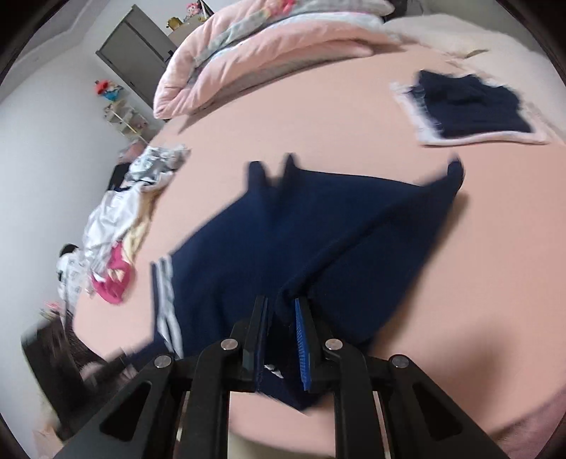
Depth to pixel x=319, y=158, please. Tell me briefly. Looks like 0.280 metres.
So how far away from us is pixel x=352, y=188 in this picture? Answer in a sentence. The depth is 0.220 metres.
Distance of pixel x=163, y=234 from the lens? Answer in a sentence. The depth is 0.393 metres.
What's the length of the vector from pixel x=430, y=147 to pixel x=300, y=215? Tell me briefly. Looks like 0.186 metres.
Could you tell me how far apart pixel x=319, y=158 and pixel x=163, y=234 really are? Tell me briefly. 0.327 metres or so.
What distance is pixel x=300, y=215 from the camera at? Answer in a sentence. It's roughly 0.230 metres from the lens.
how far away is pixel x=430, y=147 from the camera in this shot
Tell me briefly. Approximately 0.204 metres.
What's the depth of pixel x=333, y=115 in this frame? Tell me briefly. Looks like 0.318 metres.
